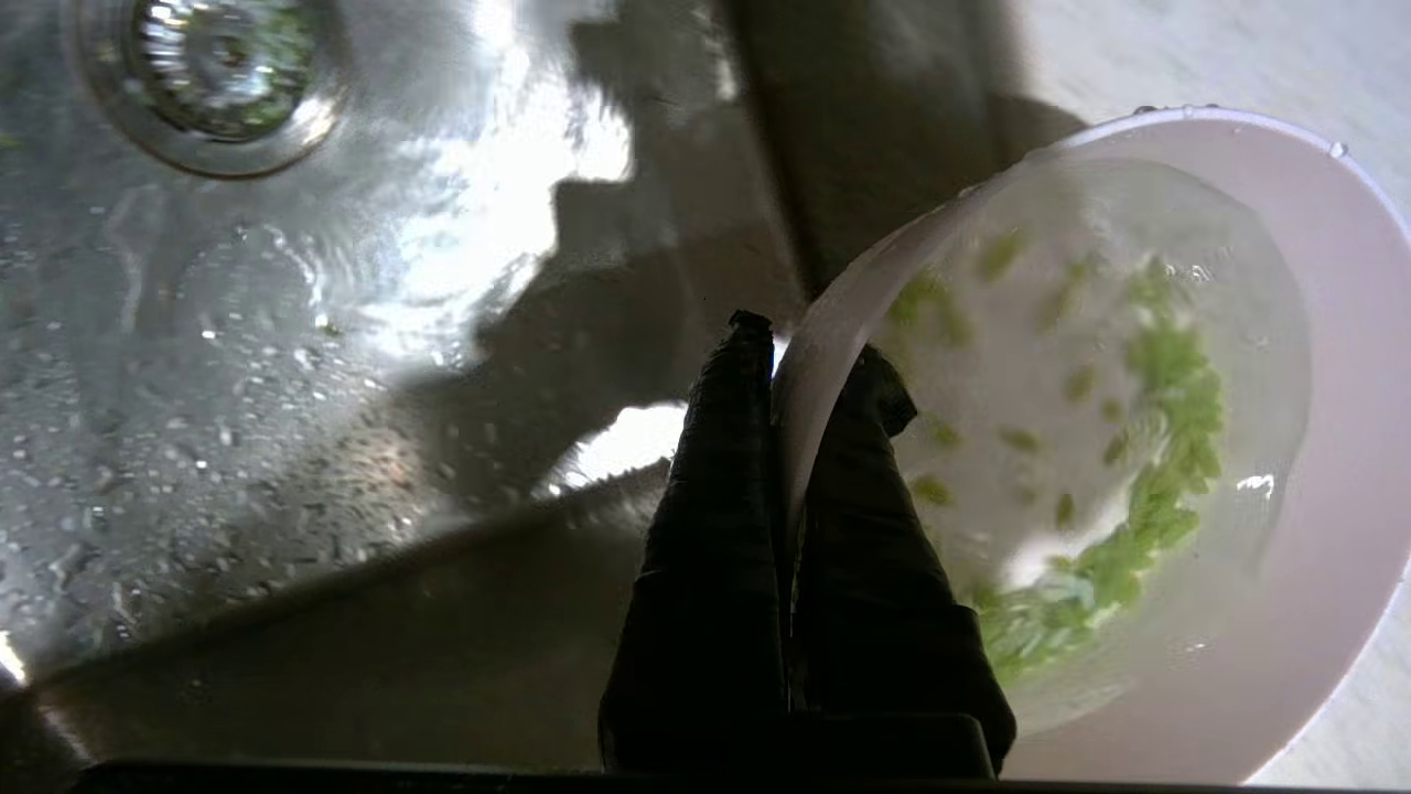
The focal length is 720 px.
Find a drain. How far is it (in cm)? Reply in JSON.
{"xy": [213, 73], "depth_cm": 33.8}
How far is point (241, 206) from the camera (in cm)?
35.6
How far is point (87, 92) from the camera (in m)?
0.333
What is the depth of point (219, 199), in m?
0.354
